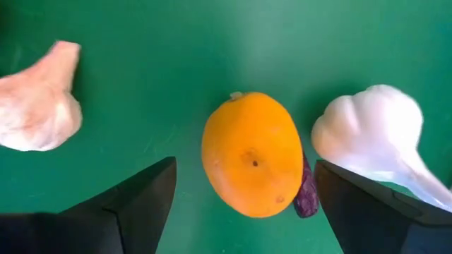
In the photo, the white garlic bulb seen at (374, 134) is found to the right of the gripper.
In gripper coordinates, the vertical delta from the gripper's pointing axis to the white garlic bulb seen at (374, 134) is 1.2 centimeters up.
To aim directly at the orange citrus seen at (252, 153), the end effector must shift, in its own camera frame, up.
